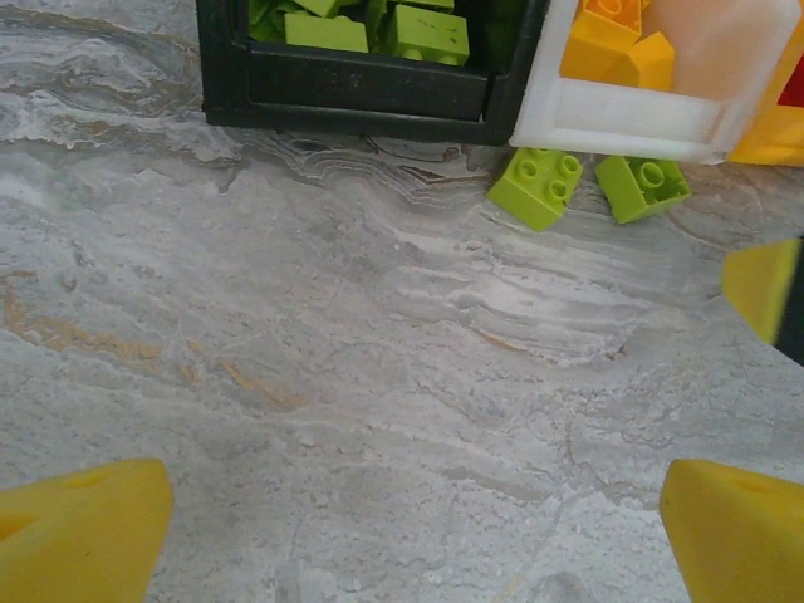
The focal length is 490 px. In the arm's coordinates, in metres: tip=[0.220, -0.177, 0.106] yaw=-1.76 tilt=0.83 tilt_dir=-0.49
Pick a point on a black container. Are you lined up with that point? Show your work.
Black container: pixel (260, 84)
Spot straight below the gripper: (334, 480)
Gap right in the picture ≈ -0.040 m
Gap up in the picture ≈ 0.130 m
Picture right, in the arm's axes = (cos(yaw), sin(yaw)) = (cos(-1.76), sin(-1.76)) = (-0.188, -0.982)
Picture up, in the arm's axes = (-sin(yaw), cos(yaw)) = (0.982, -0.188)
Move = gap right × picture right + gap up × picture up = -0.040 × (-0.188, -0.982) + 0.130 × (0.982, -0.188) = (0.135, 0.015) m
Target = tip + move = (0.220, -0.177) + (0.135, 0.015) = (0.355, -0.162) m
Length of the move = √(0.135² + 0.015²) = 0.136 m
Lined up (within 0.02 m)? 0.136 ≥ 0.02, so no
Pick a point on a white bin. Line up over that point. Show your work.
White bin: pixel (730, 43)
Spot straight below the gripper: (334, 480)
Gap right in the picture ≈ 0.166 m
Gap up in the picture ≈ 0.195 m
Picture right, in the arm's axes = (cos(yaw), sin(yaw)) = (cos(-1.76), sin(-1.76)) = (-0.188, -0.982)
Picture up, in the arm's axes = (-sin(yaw), cos(yaw)) = (0.982, -0.188)
Move = gap right × picture right + gap up × picture up = 0.166 × (-0.188, -0.982) + 0.195 × (0.982, -0.188) = (0.160, -0.200) m
Target = tip + move = (0.220, -0.177) + (0.160, -0.200) = (0.380, -0.377) m
Length of the move = √(0.160² + (-0.200)²) = 0.256 m
Already lined up (within 0.02 m)? 0.256 ≥ 0.02, so no
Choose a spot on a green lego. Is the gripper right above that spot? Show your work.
Green lego: pixel (534, 189)
Spot straight below the gripper: (334, 480)
Gap right in the picture ≈ 0.078 m
Gap up in the picture ≈ 0.121 m
Picture right, in the arm's axes = (cos(yaw), sin(yaw)) = (cos(-1.76), sin(-1.76)) = (-0.188, -0.982)
Picture up, in the arm's axes = (-sin(yaw), cos(yaw)) = (0.982, -0.188)
Move = gap right × picture right + gap up × picture up = 0.078 × (-0.188, -0.982) + 0.121 × (0.982, -0.188) = (0.104, -0.099) m
Target = tip + move = (0.220, -0.177) + (0.104, -0.099) = (0.324, -0.276) m
Length of the move = √(0.104² + (-0.099)²) = 0.144 m
Lined up (within 0.02 m)? 0.144 ≥ 0.02, so no
